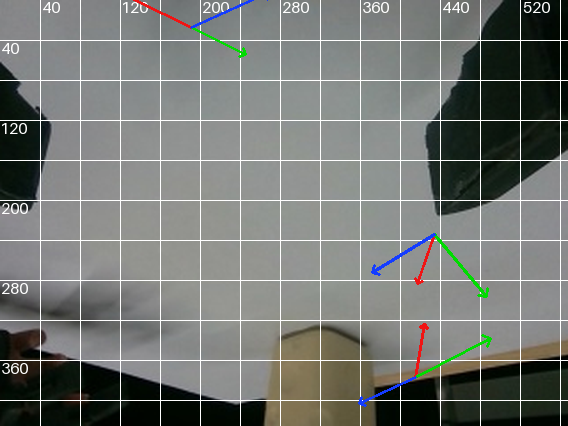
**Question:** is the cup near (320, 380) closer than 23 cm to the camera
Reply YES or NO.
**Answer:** NO

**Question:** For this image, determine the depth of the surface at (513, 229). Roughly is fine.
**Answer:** about 24 cm

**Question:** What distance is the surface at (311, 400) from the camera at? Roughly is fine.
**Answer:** about 33 cm

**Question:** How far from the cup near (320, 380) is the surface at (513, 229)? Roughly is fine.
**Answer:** about 20 cm

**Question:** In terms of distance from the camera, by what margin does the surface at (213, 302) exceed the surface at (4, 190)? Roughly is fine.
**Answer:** about 28 cm

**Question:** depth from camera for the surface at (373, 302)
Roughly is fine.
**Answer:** about 33 cm

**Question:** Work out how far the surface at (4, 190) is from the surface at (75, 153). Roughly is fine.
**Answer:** about 16 cm

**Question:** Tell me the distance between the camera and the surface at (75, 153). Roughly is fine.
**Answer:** about 22 cm

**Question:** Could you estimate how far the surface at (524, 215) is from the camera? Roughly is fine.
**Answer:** about 23 cm

